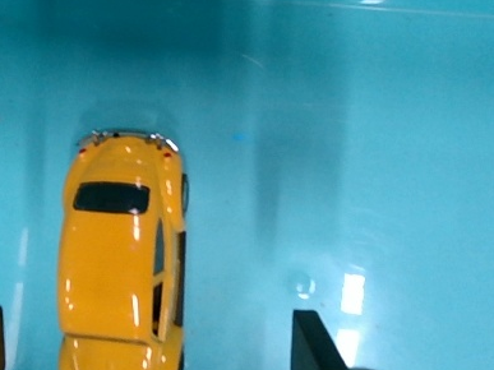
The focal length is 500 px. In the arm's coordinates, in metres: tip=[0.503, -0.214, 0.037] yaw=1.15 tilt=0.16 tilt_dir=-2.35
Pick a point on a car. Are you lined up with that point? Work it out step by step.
Car: pixel (123, 273)
Going straight down, the gripper lands at: (152, 319)
Offset right in the image ≈ -0.009 m
Offset up in the image ≈ 0.016 m
Image right, in the arm's axes = (cos(yaw), sin(yaw)) = (cos(1.15), sin(1.15)) = (0.408, 0.913)
Image up, in the arm's axes = (-sin(yaw), cos(yaw)) = (-0.913, 0.408)
Move = offset right × image right + offset up × image up = -0.009 × (0.408, 0.913) + 0.016 × (-0.913, 0.408) = (-0.018, -0.002) m
Target = tip + move = (0.503, -0.214) + (-0.018, -0.002) = (0.485, -0.216) m
Distance to move = √((-0.018)² + (-0.002)²) = 0.018 m
Lined up (within 0.02 m)? 0.018 < 0.02, so yes
